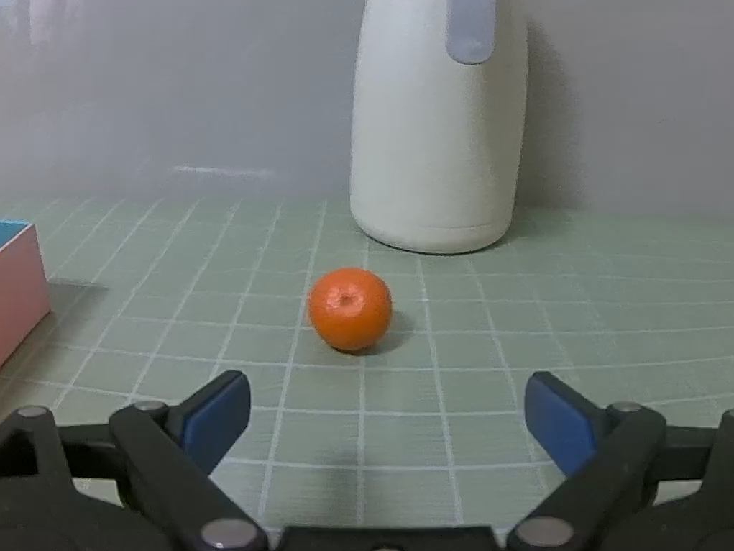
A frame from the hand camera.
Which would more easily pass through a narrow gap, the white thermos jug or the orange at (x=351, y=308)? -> the orange
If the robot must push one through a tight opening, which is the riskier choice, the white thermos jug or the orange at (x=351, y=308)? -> the white thermos jug
